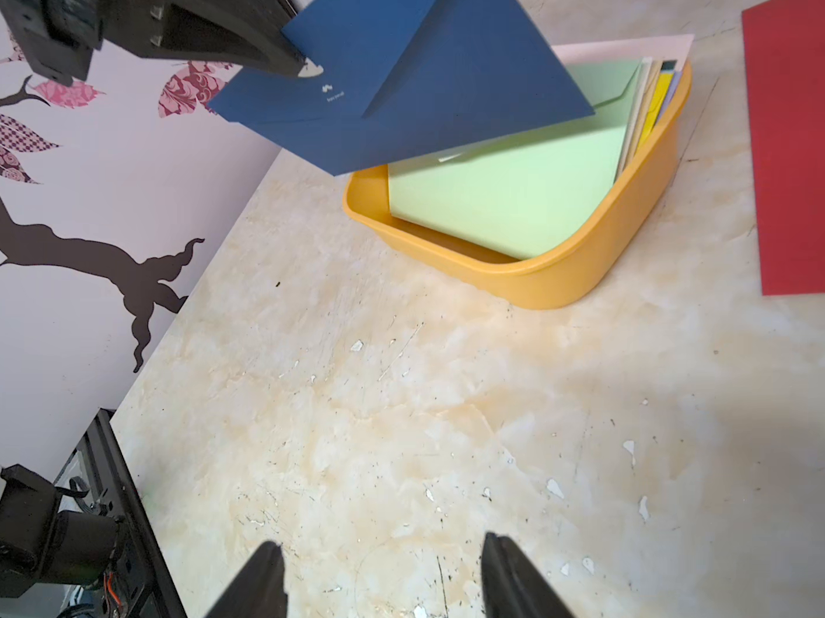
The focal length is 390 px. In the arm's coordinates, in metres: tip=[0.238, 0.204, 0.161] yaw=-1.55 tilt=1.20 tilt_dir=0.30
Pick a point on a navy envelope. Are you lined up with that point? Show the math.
Navy envelope: at (441, 74)
Where the gripper would land if lowered vertically: (559, 609)
Offset right in the picture ≈ 0.036 m (measured parallel to the ground, though from here the point appears left of the landing spot)
Offset up in the picture ≈ 0.193 m
Picture right, in the arm's axes = (cos(yaw), sin(yaw)) = (cos(-1.55), sin(-1.55)) = (0.021, -1.000)
Picture up, in the arm's axes = (-sin(yaw), cos(yaw)) = (1.000, 0.021)
Move = offset right × picture right + offset up × picture up = 0.036 × (0.021, -1.000) + 0.193 × (1.000, 0.021) = (0.194, -0.032) m
New position = tip + move = (0.238, 0.204) + (0.194, -0.032) = (0.432, 0.172) m
Length of the move = √(0.194² + (-0.032)²) = 0.197 m
Lined up (within 0.02 m)? 0.197 ≥ 0.02, so no
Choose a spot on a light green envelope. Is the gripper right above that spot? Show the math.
Light green envelope: at (520, 190)
Where the gripper would land if lowered vertically: (559, 609)
Offset right in the picture ≈ 0.045 m (measured parallel to the ground, though from here the point appears left of the landing spot)
Offset up in the picture ≈ 0.216 m
Picture right, in the arm's axes = (cos(yaw), sin(yaw)) = (cos(-1.55), sin(-1.55)) = (0.021, -1.000)
Picture up, in the arm's axes = (-sin(yaw), cos(yaw)) = (1.000, 0.021)
Move = offset right × picture right + offset up × picture up = 0.045 × (0.021, -1.000) + 0.216 × (1.000, 0.021) = (0.217, -0.040) m
New position = tip + move = (0.238, 0.204) + (0.217, -0.040) = (0.455, 0.164) m
Length of the move = √(0.217² + (-0.040)²) = 0.221 m
Lined up (within 0.02 m)? 0.221 ≥ 0.02, so no
